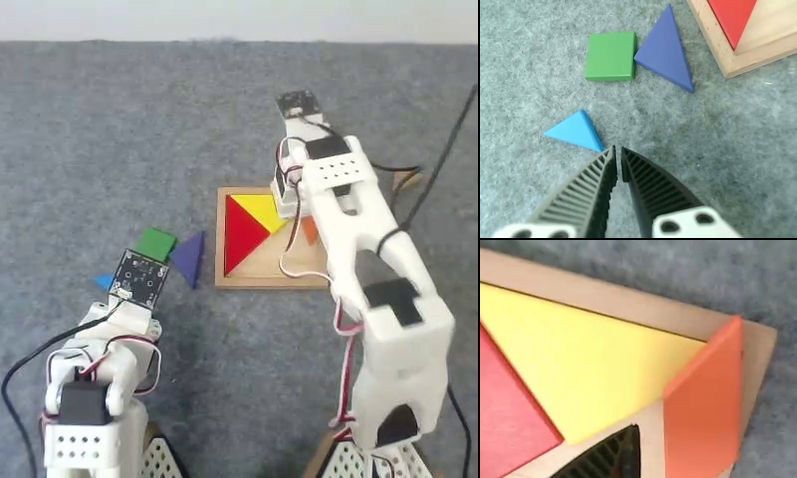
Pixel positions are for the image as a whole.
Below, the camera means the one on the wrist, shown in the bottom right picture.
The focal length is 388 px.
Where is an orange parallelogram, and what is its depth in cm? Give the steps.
Position in the image: (705, 416)
Edges: (664, 415), (740, 418)
Size in the image = sqrt((740 - 664)^2 + (418 - 415)^2) = 76 px
Physical size: about 2.2 cm
Depth = focal length * physical size / size in the image = 388 * 2.2 / 76 = 11.2 cm
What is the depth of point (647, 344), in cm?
13.1
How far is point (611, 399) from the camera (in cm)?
13.7
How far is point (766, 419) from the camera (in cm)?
14.8
